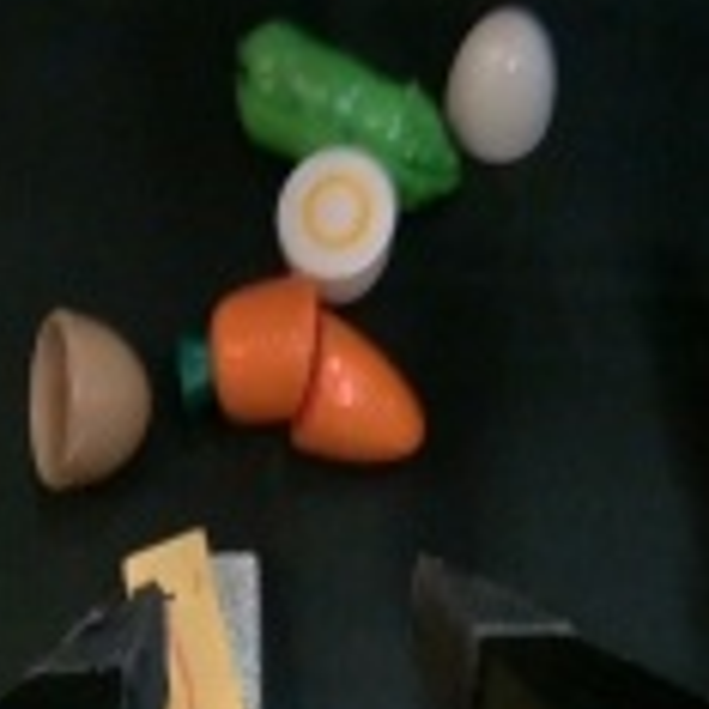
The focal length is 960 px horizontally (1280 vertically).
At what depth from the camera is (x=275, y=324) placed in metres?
0.299

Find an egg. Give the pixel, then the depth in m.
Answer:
(505, 81), 0.340 m

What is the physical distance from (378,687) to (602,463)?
92mm

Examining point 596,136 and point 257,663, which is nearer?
point 257,663

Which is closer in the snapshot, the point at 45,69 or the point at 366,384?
the point at 366,384

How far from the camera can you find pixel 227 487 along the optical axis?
0.310m

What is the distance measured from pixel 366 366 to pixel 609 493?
3.31 inches

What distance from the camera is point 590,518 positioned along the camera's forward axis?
1.018 feet

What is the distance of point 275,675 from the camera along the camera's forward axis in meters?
0.289

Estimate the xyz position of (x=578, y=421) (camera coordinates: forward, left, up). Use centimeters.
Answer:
(32.2, -7.2, -1.7)

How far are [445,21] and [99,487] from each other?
7.43 inches

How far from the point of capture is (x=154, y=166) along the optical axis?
0.354 m

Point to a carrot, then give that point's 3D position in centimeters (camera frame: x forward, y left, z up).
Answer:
(318, 360), at (30.0, 1.2, -0.2)

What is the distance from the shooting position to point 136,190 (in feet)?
1.149

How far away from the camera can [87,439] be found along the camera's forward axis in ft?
0.922

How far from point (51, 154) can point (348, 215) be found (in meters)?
0.117

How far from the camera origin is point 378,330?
0.331 m

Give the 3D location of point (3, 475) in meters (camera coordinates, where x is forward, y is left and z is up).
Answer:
(0.308, 0.118, -0.030)
